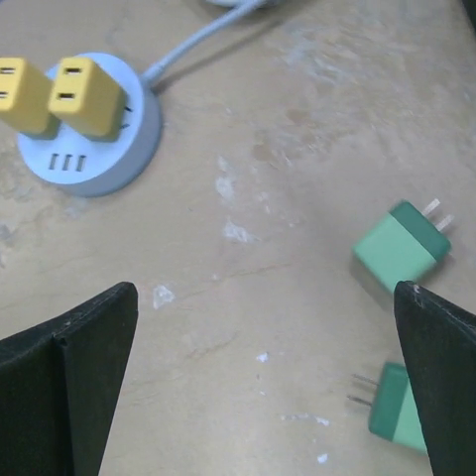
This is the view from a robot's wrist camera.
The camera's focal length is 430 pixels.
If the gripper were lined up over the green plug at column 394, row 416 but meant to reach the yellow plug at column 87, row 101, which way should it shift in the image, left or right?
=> Left.
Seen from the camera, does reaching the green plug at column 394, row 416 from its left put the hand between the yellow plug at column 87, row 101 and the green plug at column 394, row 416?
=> Yes.
